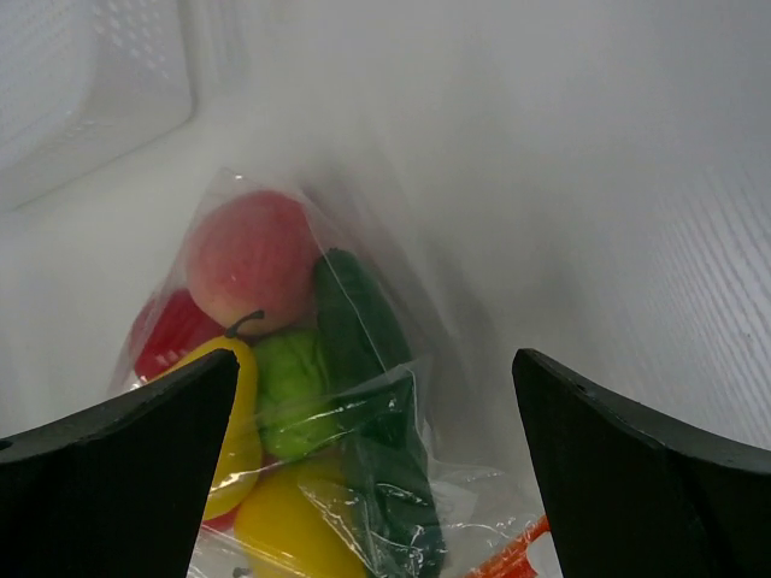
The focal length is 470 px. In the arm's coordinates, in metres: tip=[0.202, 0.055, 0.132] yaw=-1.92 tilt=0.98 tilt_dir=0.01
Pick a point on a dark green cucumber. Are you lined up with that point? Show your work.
Dark green cucumber: at (398, 530)
Spot straight below the gripper: (478, 335)
Error right in the picture ~ -0.017 m
Error up in the picture ~ -0.083 m
Picture right, in the arm's axes = (cos(yaw), sin(yaw)) = (cos(-1.92), sin(-1.92)) = (-0.342, -0.940)
Picture up, in the arm's axes = (-sin(yaw), cos(yaw)) = (0.940, -0.342)
Move = error right * picture right + error up * picture up = -0.017 * (-0.342, -0.940) + (-0.083) * (0.940, -0.342) = (-0.072, 0.044) m
Goal = tip + move = (0.202, 0.055) + (-0.072, 0.044) = (0.130, 0.099) m
Distance to move = sqrt((-0.072)**2 + 0.044**2) = 0.084 m
Lined up (within 0.02 m)? 0.084 >= 0.02, so no
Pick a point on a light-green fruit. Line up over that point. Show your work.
Light-green fruit: at (298, 424)
Spot straight below the gripper: (478, 335)
Error right in the picture ~ -0.071 m
Error up in the picture ~ -0.043 m
Picture right, in the arm's axes = (cos(yaw), sin(yaw)) = (cos(-1.92), sin(-1.92)) = (-0.342, -0.940)
Picture up, in the arm's axes = (-sin(yaw), cos(yaw)) = (0.940, -0.342)
Move = error right * picture right + error up * picture up = -0.071 * (-0.342, -0.940) + (-0.043) * (0.940, -0.342) = (-0.016, 0.081) m
Goal = tip + move = (0.202, 0.055) + (-0.016, 0.081) = (0.186, 0.136) m
Distance to move = sqrt((-0.016)**2 + 0.081**2) = 0.083 m
Already lined up (within 0.02 m)? 0.083 >= 0.02, so no
